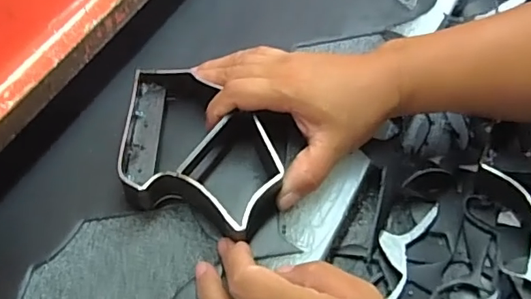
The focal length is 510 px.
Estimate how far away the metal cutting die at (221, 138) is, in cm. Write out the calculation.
Edges: (123, 127), (283, 177)
Real size: about 12.3 cm
Size in pixels = sqrt((283 - 123)^2 + (177 - 127)^2) = 168 px
Depth = focal length * real size / size in pixels = 510 * 12.3 / 168 = 37.3 cm
